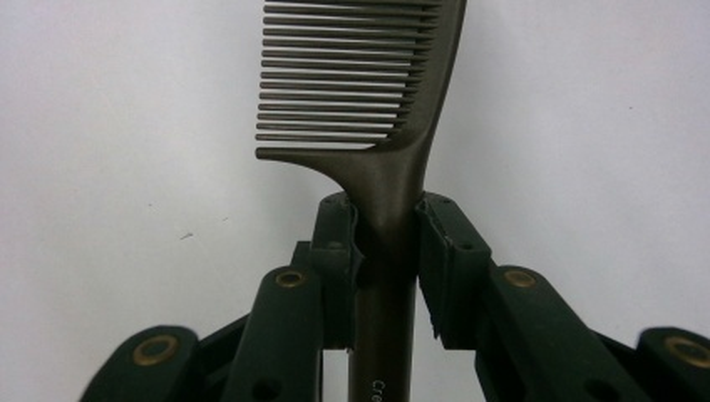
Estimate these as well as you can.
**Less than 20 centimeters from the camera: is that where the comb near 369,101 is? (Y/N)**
Y

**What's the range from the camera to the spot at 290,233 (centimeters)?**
16.4 centimeters or so.

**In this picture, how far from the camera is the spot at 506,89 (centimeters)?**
It's about 17.0 centimeters away.

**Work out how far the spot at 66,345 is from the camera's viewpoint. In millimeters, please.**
About 160 millimeters from the camera.

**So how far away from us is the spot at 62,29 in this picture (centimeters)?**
The depth is 16.5 centimeters.

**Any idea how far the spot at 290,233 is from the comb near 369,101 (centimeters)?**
Best guess: 10.3 centimeters.

